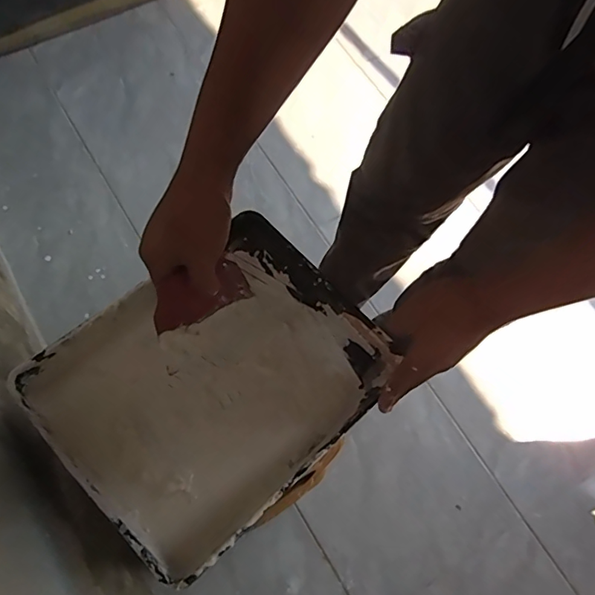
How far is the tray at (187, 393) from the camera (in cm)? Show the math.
Edges: (87, 495), (335, 292)
Physical size ≈ 35.5 cm
Apparent size = √((335 − 87)² + (495 − 292)²) = 320 px
Focal length ≈ 460 px
Depth = focal length × physical size / apparent size = 460 × 35.5 / 320 = 51.0 cm
